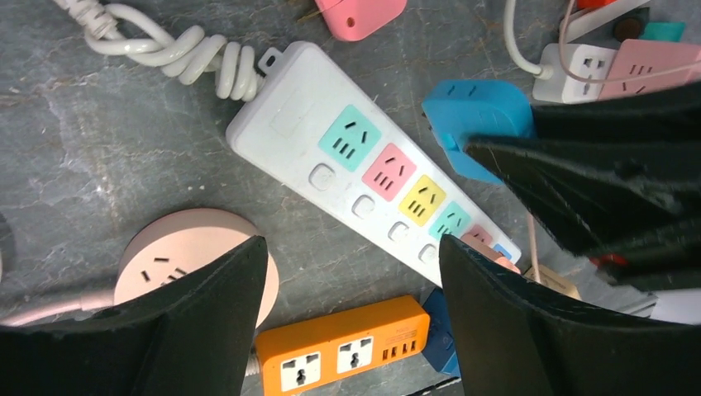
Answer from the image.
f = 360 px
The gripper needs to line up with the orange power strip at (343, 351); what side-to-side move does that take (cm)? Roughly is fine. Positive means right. -1
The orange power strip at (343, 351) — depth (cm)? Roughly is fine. 31
